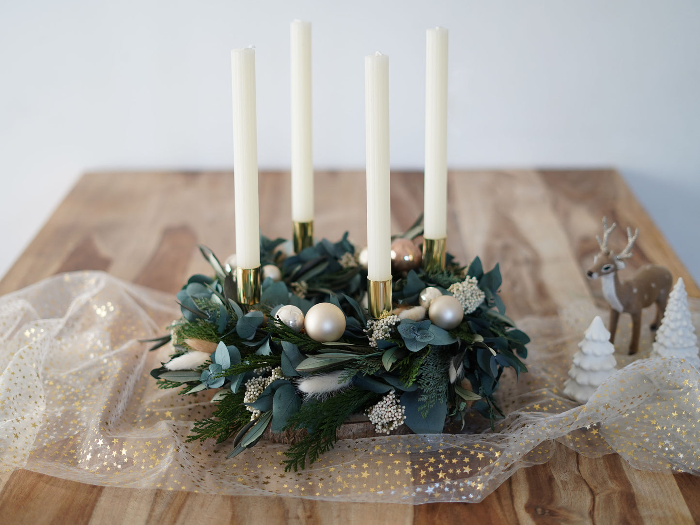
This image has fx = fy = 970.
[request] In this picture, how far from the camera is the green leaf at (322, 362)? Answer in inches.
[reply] 35.6 in, roughly.
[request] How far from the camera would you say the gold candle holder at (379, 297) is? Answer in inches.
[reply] I'd estimate 37.6 in.
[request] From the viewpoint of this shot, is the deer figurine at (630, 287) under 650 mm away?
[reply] No.
